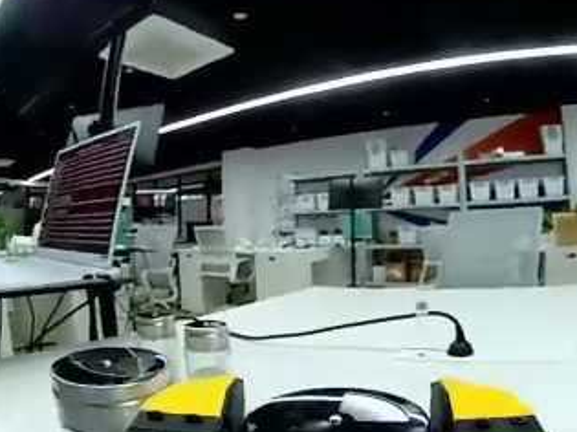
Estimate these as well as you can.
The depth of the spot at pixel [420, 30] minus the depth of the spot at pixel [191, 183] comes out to -7.7 feet.
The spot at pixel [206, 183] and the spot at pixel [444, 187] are 10.9 feet apart.
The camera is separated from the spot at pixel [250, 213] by 17.9 feet.
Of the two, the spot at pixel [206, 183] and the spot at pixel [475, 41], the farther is the spot at pixel [206, 183].
